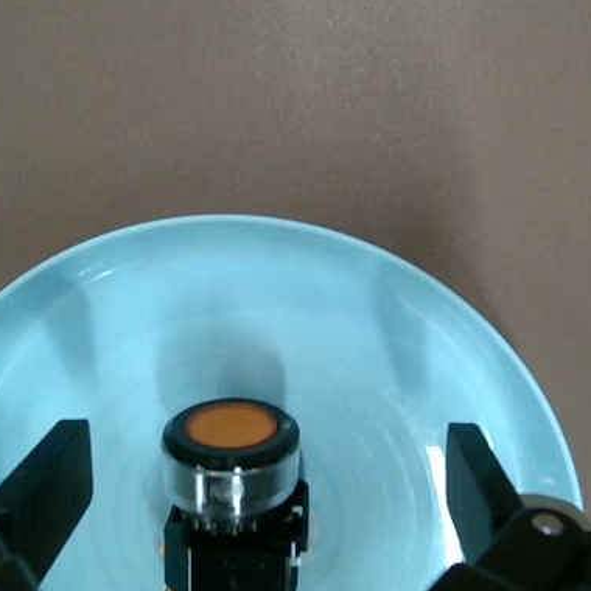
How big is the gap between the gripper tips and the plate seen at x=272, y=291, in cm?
approx 4.5 cm
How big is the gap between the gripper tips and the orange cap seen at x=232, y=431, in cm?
approx 1.8 cm
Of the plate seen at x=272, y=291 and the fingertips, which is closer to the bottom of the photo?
the fingertips
